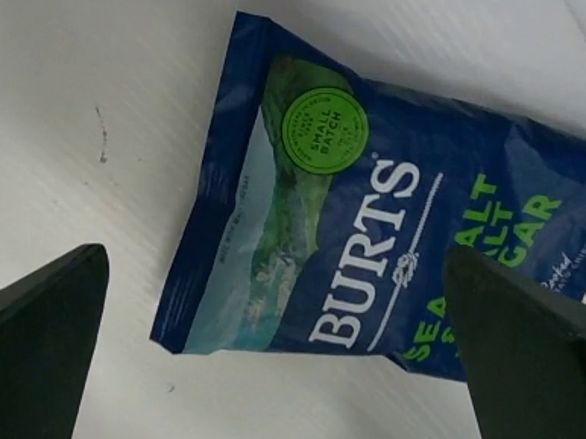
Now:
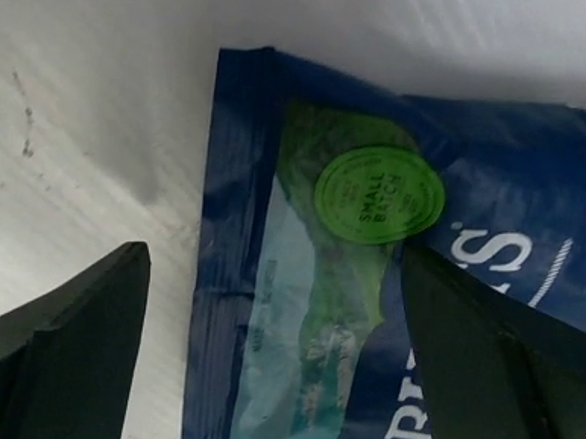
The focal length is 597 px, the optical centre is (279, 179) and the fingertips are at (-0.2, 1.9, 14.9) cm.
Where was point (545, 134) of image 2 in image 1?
[434, 103]
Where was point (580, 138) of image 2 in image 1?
[456, 111]
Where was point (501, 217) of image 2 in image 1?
[402, 151]
